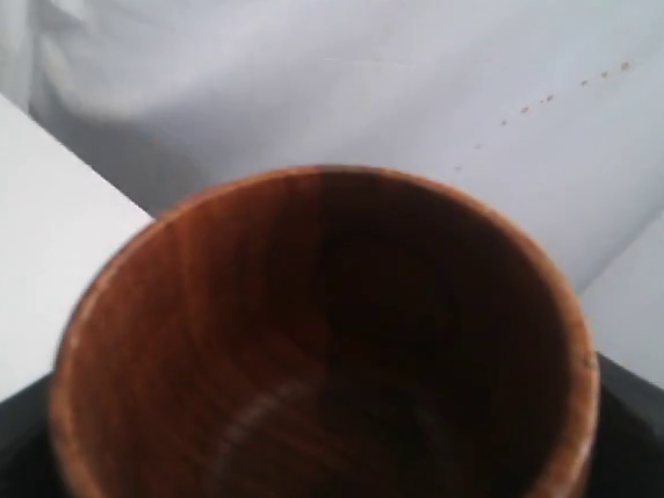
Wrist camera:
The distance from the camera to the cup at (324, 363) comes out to 131 millimetres.
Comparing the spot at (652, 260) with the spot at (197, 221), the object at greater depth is the spot at (652, 260).
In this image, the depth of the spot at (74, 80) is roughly 786 millimetres.
